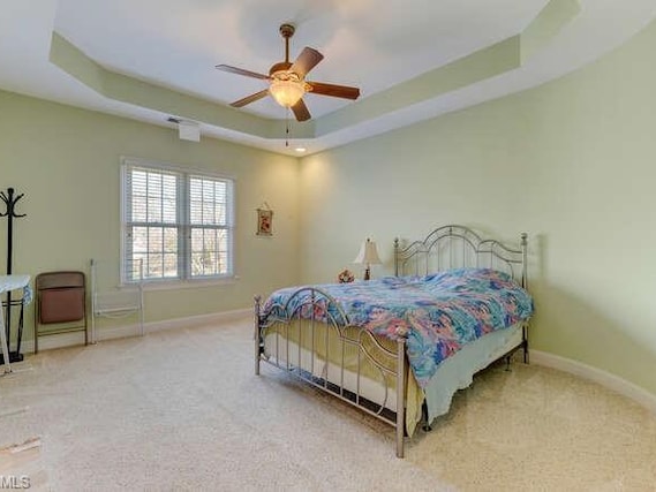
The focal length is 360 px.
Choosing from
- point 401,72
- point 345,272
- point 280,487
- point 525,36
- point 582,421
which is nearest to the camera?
point 280,487

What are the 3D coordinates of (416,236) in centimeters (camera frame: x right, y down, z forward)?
(109, -11, 448)

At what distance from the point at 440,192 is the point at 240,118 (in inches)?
110

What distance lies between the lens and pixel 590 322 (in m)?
3.14

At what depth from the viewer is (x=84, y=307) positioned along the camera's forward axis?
3954mm

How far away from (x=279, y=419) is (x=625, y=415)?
2.37m

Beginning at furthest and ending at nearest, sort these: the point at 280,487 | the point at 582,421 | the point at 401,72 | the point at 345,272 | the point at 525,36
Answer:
the point at 345,272
the point at 401,72
the point at 525,36
the point at 582,421
the point at 280,487

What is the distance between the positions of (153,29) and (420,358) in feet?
10.6

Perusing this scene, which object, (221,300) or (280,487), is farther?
(221,300)

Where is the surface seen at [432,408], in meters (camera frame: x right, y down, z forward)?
(0.63, 0.98, 2.17)

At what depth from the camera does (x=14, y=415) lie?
2.38 m

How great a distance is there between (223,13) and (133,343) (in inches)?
137

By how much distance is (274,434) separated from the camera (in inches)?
86.9

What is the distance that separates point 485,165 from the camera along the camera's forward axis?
3.85 m

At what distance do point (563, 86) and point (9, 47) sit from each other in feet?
15.3

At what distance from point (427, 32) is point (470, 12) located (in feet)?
1.21

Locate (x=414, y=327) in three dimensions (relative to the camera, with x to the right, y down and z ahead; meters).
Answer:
(0.50, 0.48, 2.11)

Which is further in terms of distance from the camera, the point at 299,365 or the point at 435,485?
the point at 299,365

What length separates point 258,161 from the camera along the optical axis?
557 centimetres

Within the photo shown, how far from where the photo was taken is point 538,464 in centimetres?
196

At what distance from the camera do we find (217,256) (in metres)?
5.19

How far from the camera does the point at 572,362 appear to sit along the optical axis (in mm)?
3263

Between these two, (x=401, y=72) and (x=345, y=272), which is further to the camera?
(x=345, y=272)
